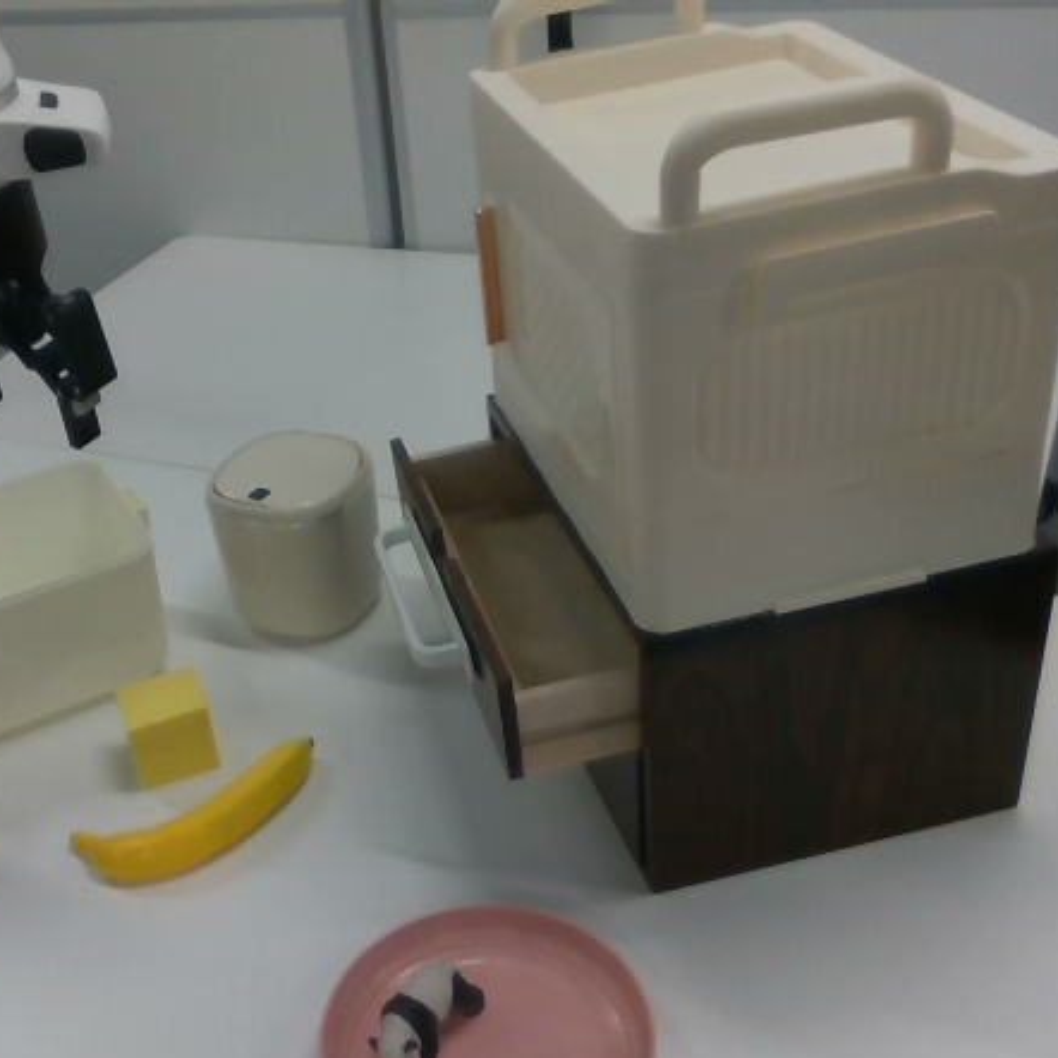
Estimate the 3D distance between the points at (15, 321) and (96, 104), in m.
0.134
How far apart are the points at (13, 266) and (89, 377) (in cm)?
7.6
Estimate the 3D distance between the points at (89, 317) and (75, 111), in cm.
11.4
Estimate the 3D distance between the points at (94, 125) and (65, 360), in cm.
13.4
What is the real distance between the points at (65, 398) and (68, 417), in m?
0.016
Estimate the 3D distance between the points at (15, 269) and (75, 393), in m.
0.081
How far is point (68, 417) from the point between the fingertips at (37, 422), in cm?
5.5
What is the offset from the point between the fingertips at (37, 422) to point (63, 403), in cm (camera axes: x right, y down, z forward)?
2.7, -0.6, -5.3
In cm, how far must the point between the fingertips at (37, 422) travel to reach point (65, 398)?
6.7
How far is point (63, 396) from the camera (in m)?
0.869
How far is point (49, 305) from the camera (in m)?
0.838
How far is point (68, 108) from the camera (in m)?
0.797
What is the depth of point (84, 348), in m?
0.845
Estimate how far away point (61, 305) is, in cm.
82.8
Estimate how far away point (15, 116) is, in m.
0.778
